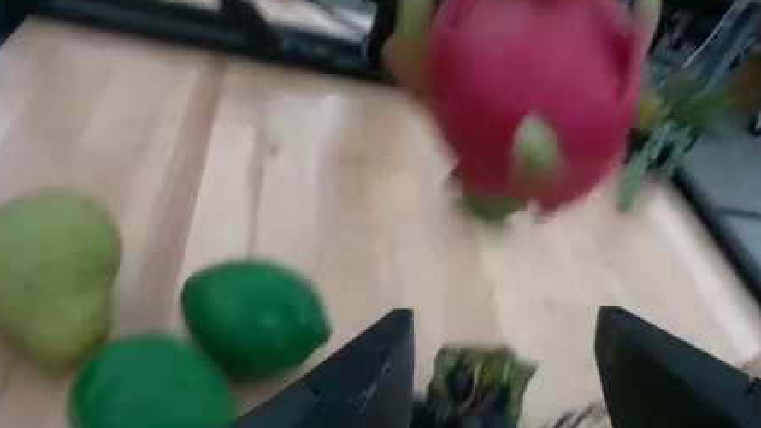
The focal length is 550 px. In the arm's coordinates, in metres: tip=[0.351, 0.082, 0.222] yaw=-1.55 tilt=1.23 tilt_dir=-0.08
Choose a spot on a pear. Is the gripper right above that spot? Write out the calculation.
Pear: at (35, 254)
Going straight down, the gripper lands: below the picture
Offset right in the picture: about -0.184 m
Offset up in the picture: about 0.133 m
Picture right, in the arm's axes = (cos(yaw), sin(yaw)) = (cos(-1.55), sin(-1.55)) = (0.021, -1.000)
Picture up, in the arm's axes = (-sin(yaw), cos(yaw)) = (1.000, 0.021)
Move = offset right * picture right + offset up * picture up = -0.184 * (0.021, -1.000) + 0.133 * (1.000, 0.021) = (0.129, 0.187) m
Goal = tip + move = (0.351, 0.082) + (0.129, 0.187) = (0.480, 0.269) m
Distance to move = sqrt(0.129^2 + 0.187^2) = 0.227 m
Lined up (within 0.02 m)? 0.227 >= 0.02, so no
